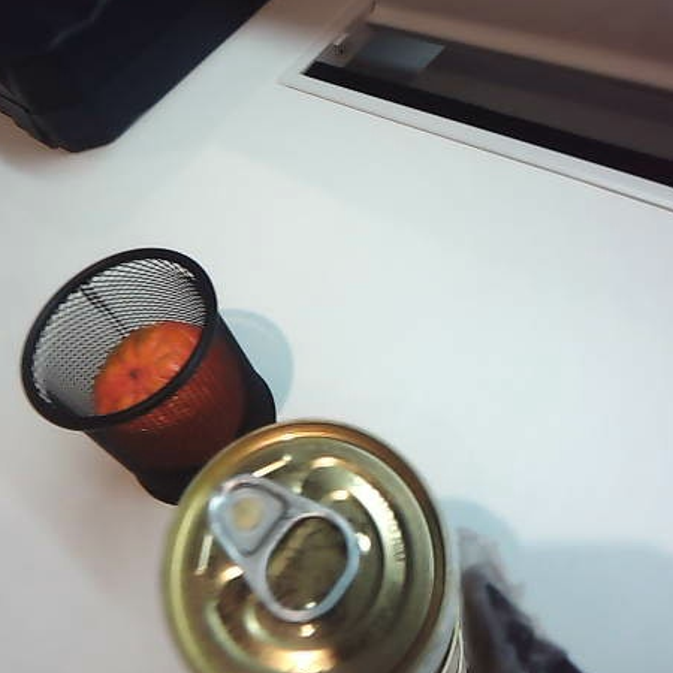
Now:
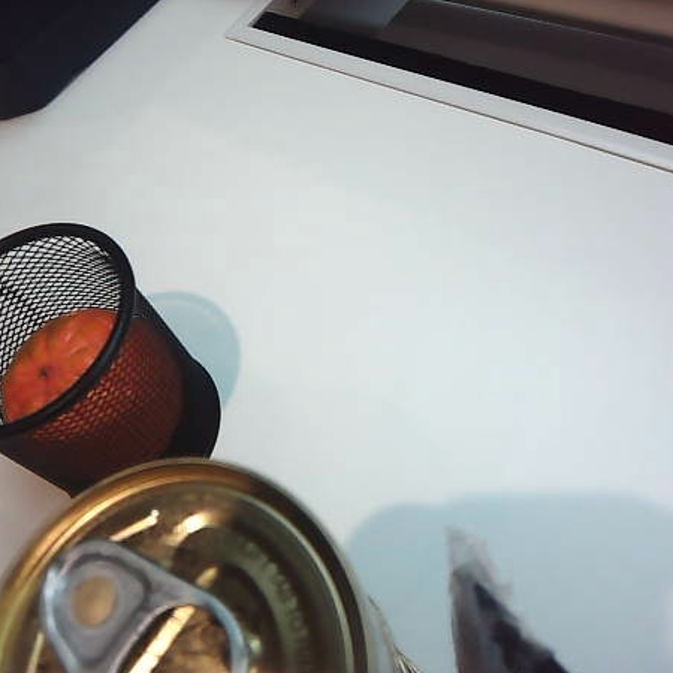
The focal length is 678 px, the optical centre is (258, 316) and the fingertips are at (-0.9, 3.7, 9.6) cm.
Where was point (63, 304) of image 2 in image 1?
[145, 317]
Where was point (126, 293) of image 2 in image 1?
[210, 309]
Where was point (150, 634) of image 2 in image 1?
[288, 536]
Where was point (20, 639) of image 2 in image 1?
[194, 542]
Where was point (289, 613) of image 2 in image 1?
[387, 522]
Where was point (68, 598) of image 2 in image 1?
[228, 512]
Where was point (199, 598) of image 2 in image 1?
[322, 511]
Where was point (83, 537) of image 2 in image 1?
[234, 473]
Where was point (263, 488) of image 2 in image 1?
[367, 439]
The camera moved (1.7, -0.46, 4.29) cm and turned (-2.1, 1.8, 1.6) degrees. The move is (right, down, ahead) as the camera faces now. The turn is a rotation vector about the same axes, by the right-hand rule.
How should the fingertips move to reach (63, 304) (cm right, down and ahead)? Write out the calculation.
Match in image 1: (145, 317)
Lens distortion: small
Corrected for the turn = (145, 317) rotated by (2.1, -1.8, -1.6) degrees = (123, 296)
Parallax in x = 123 − 63 = 60 px
Pixels from centre = 123 − 258 = -135 px
Depth = (focal length × move right − pixels from centre × move ahead) ÷ parallax = (678 × 1.7 − (-135) × 4.29) ÷ 60 = (1152.6 − (-579.15)) ÷ 60 = 1731.75 ÷ 60 = 28.9 cm
Right of the camera = (x − centre x) × depth ÷ focal length = (63 − 258) × 28.9 ÷ 678 = -8.3 cm
Down from the camera = (y − centre y) × depth ÷ focal length = (304 − 316) × 28.9 ÷ 678 = -0.5 cm
Offset = (right, down, depth) − fingertips = (-8.3, -0.5, 28.9) − (-0.9, 3.7, 9.6) = (-7.4, -4.2, 19.3) cm
Is that point where the fingertips would close? no
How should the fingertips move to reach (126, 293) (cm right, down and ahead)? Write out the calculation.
Match in image 1: (210, 309)
Lens distortion: small
Corrected for the turn = (210, 309) rotated by (2.1, -1.8, -1.6) degrees = (188, 286)
Parallax in x = 188 − 126 = 62 px
Pixels from centre = 188 − 258 = -70 px
Depth = (focal length × move right − pixels from centre × move ahead) ÷ parallax = (678 × 1.7 − (-70) × 4.29) ÷ 62 = (1152.6 − (-300.3)) ÷ 62 = 1452.9 ÷ 62 = 23.4 cm
Right of the camera = (x − centre x) × depth ÷ focal length = (126 − 258) × 23.4 ÷ 678 = -4.6 cm
Down from the camera = (y − centre y) × depth ÷ focal length = (293 − 316) × 23.4 ÷ 678 = -0.8 cm
Offset = (right, down, depth) − fingertips = (-4.6, -0.8, 23.4) − (-0.9, 3.7, 9.6) = (-3.7, -4.5, 13.8) cm
Is that point where the fingertips would close? no
